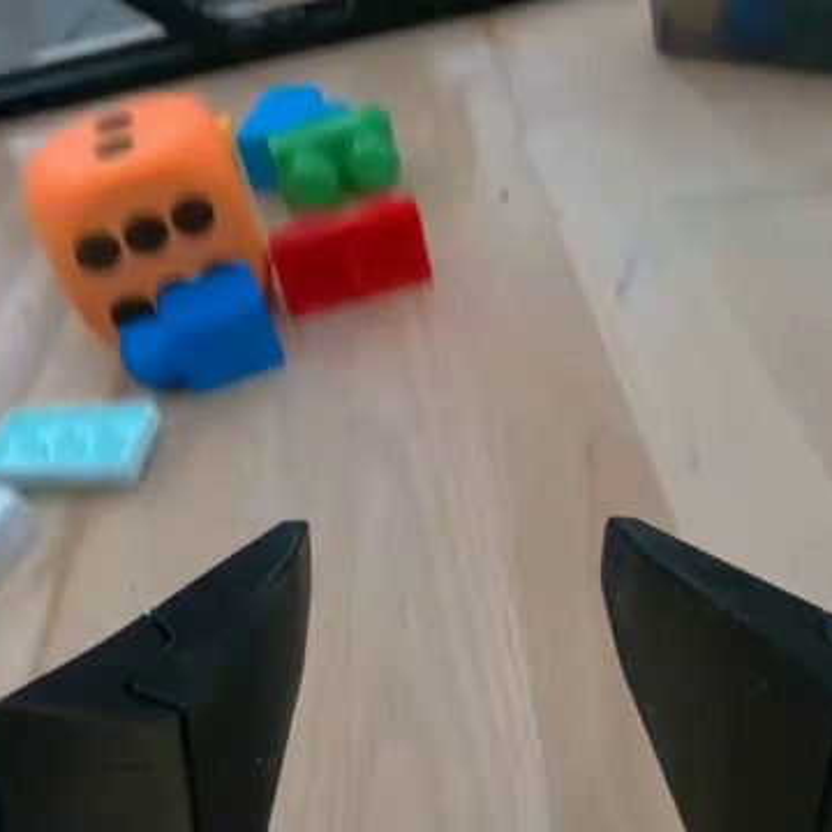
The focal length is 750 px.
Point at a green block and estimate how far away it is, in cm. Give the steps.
Position in the image: (336, 158)
Edges: (277, 179), (394, 142)
Apparent size = sqrt((394 - 277)^2 + (179 - 142)^2) = 123 px
True size: about 6.2 cm
Distance = focal length * true size / apparent size = 750 * 6.2 / 123 = 37.8 cm
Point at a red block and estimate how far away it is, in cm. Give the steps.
Position in the image: (350, 255)
Edges: (275, 273), (420, 235)
Apparent size = sqrt((420 - 275)^2 + (273 - 235)^2) = 150 px
True size: about 6.2 cm
Distance = focal length * true size / apparent size = 750 * 6.2 / 150 = 31.0 cm
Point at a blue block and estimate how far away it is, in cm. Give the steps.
Position in the image: (197, 347)
Edges: (123, 361), (267, 310)
Apparent size = sqrt((267 - 123)^2 + (361 - 310)^2) = 153 px
True size: about 5.9 cm
Distance = focal length * true size / apparent size = 750 * 5.9 / 153 = 28.9 cm
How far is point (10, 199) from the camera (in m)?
0.486
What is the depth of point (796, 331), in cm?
25.4
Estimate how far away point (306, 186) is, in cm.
37.3
